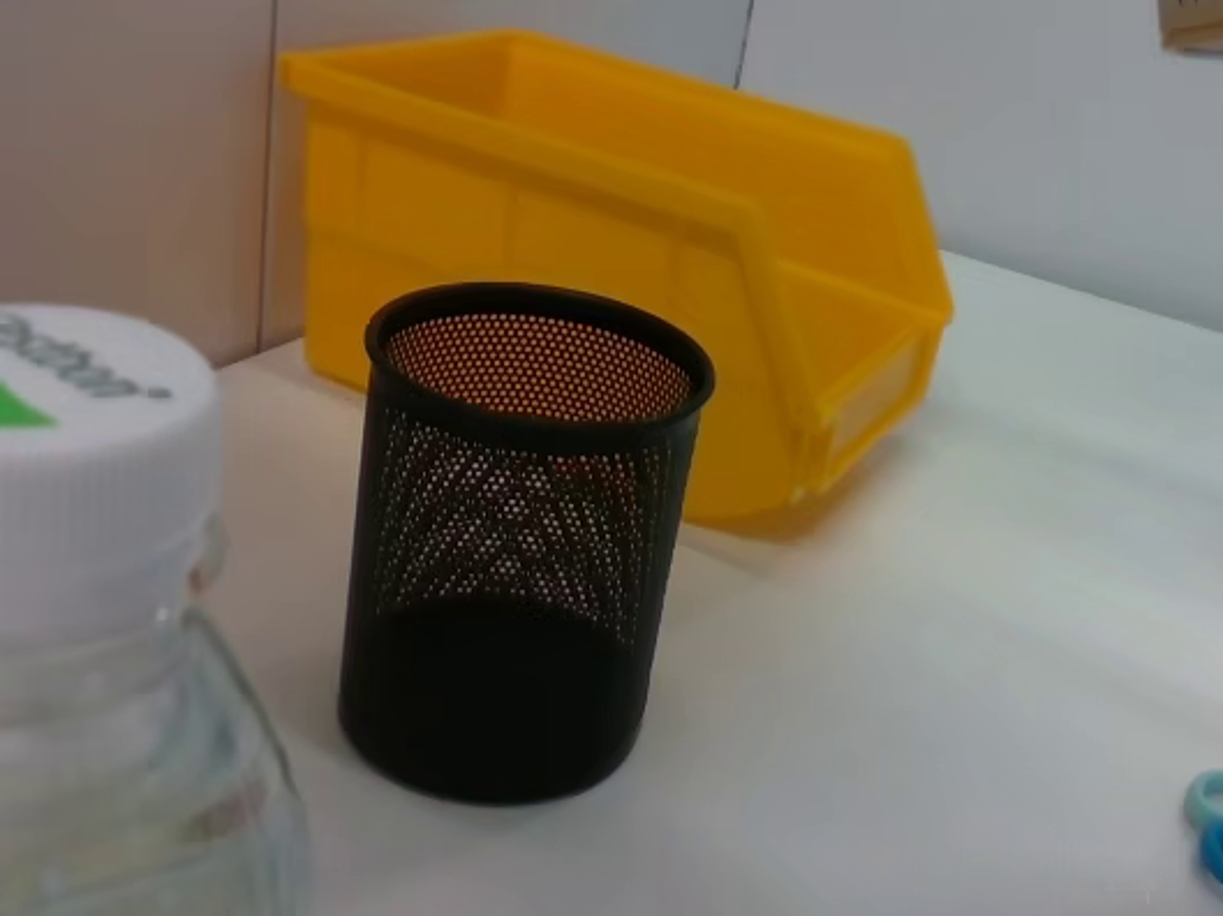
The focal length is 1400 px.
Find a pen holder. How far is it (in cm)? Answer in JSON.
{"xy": [491, 551], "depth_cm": 31.4}
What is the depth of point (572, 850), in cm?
32.7
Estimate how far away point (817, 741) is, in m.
0.38
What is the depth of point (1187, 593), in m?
0.49
